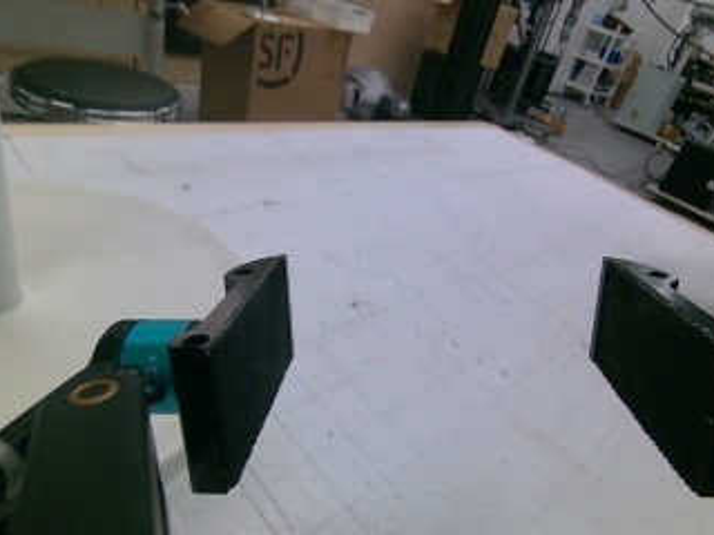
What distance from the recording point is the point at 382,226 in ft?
1.194

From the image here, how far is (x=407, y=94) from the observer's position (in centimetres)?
367.7

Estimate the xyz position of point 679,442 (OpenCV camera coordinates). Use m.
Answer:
(0.052, 0.028, 0.074)

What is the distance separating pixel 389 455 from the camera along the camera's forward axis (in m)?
0.195

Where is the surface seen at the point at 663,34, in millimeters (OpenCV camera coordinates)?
(3389, -2583, 5051)

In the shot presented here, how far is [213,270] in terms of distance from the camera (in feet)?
0.834

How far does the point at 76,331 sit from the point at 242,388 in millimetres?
154

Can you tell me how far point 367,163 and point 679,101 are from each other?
6.214 meters

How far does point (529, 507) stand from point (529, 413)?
0.052 meters

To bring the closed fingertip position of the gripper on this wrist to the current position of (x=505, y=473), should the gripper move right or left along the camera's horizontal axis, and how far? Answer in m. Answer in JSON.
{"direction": "right", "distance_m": 0.044}

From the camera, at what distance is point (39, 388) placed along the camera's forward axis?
0.176 m

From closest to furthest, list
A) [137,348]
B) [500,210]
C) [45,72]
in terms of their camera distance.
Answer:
[137,348], [500,210], [45,72]

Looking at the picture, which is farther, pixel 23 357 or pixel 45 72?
pixel 45 72

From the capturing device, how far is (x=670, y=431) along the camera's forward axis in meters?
0.076

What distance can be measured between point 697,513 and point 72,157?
41.2cm

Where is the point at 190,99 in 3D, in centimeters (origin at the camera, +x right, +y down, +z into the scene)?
(-82.5, -84.3, 249.2)

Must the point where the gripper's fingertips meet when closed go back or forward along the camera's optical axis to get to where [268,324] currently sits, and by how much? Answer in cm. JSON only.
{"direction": "back", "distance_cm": 2.0}

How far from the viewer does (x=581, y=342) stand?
11.59 inches

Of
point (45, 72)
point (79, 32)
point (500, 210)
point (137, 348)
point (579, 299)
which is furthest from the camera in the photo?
point (79, 32)

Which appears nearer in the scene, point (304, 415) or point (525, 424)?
point (304, 415)

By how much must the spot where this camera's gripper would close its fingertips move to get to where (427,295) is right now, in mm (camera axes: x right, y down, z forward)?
(25, 10, 187)

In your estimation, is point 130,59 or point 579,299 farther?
point 130,59

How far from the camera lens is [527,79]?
14.512 feet

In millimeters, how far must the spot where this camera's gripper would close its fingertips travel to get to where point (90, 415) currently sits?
73

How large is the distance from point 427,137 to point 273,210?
0.315 metres

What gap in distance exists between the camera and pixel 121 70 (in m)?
1.258

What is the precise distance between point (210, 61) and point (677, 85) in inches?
206.58
